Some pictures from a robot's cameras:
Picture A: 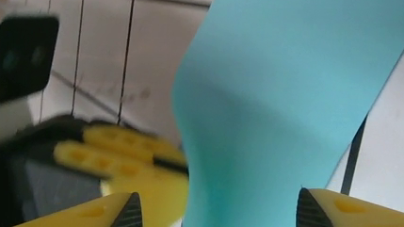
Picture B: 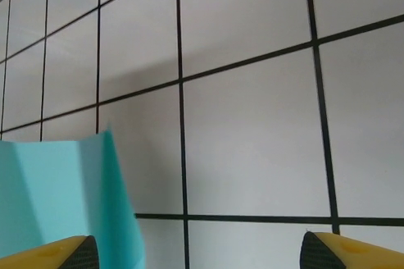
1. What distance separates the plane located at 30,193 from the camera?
I'd estimate 19.5 centimeters.
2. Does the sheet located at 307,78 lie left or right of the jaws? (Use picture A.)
Right for the sheet located at 307,78.
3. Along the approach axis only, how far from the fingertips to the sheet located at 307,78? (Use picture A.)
Something like 8.4 centimeters.
